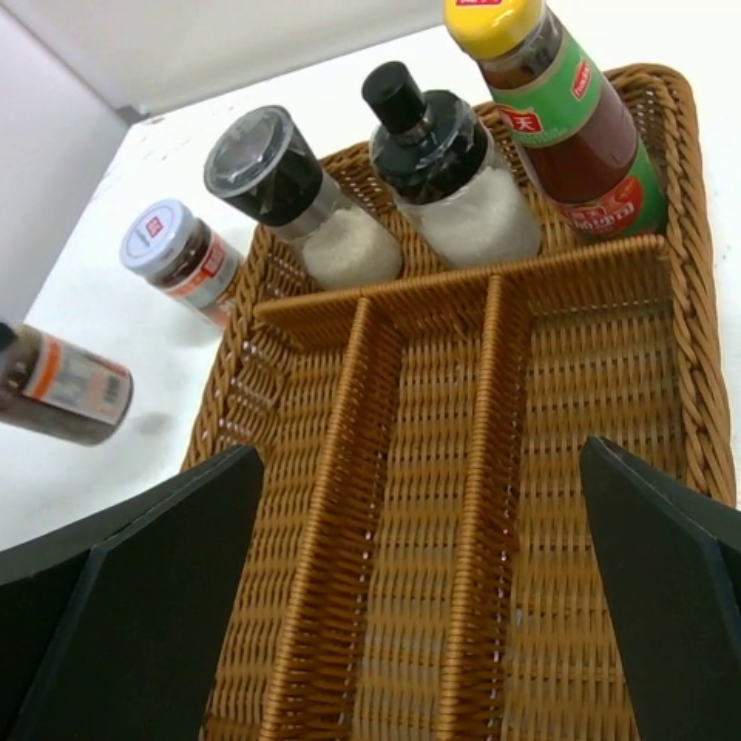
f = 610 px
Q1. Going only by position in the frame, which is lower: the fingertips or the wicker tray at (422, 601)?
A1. The wicker tray at (422, 601)

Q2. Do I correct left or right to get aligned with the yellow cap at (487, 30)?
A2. right

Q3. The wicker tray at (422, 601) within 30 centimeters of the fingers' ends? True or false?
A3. True

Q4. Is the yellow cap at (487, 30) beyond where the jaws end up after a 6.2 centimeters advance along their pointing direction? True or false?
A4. True

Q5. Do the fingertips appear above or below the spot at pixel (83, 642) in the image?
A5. Above

